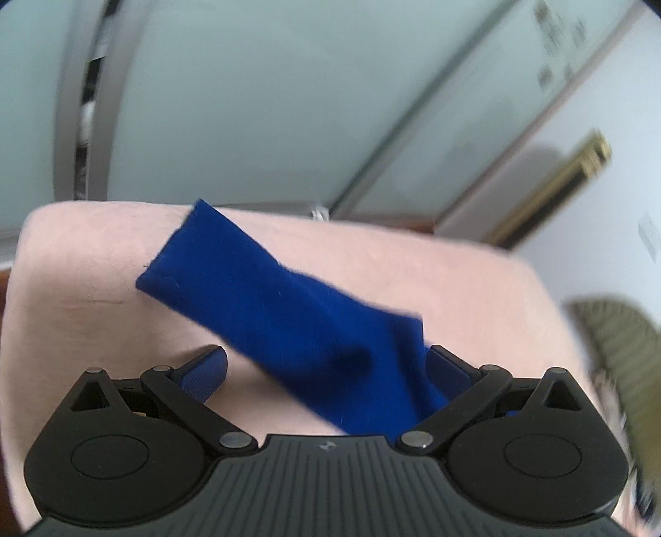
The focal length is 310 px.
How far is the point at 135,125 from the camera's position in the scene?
421 mm

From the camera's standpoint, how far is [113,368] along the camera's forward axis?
10.9 cm

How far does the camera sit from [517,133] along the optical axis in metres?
1.096

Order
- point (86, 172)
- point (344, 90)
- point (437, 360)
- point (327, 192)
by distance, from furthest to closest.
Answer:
point (327, 192) → point (344, 90) → point (86, 172) → point (437, 360)

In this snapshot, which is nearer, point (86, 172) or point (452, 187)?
point (86, 172)

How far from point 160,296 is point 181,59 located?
1.474 feet

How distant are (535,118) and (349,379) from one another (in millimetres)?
1518

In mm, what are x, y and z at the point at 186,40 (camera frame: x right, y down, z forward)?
(-217, -366, 340)

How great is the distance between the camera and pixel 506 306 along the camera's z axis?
0.377m

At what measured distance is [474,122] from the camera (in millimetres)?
861

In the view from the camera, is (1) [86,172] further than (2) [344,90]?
No

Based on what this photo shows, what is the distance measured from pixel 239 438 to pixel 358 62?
2.239 ft

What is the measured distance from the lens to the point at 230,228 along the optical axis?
0.571ft

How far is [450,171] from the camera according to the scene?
1121 mm

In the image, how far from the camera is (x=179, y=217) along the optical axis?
0.578ft

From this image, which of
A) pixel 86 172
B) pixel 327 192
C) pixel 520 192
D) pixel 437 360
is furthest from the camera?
pixel 520 192

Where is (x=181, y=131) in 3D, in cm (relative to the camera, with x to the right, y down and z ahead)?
(-27.4, -27.2, 49.4)

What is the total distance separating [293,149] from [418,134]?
0.370 m

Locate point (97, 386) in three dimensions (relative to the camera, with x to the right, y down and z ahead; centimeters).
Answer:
(-7.3, 3.6, 7.4)

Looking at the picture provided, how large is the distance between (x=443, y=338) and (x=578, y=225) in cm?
131.5

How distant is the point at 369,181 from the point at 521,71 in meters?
0.673

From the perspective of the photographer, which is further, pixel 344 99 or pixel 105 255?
pixel 344 99

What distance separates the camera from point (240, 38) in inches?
15.21
